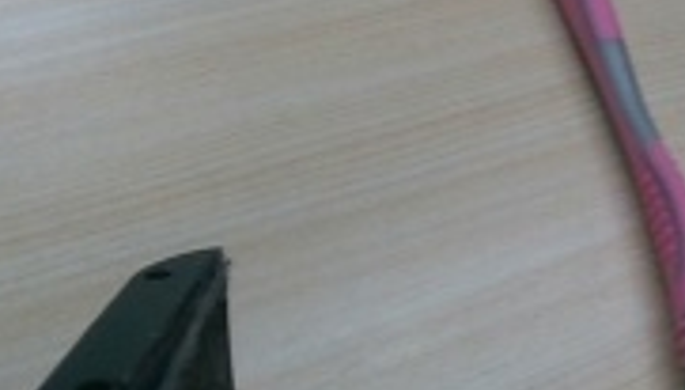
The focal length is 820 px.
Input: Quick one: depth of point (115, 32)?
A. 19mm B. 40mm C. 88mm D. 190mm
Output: D.
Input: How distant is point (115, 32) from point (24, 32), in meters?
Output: 0.019m
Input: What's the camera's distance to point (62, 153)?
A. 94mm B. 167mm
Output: B.
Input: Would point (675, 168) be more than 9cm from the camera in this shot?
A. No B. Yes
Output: B.
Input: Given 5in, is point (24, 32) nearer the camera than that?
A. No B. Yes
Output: A.
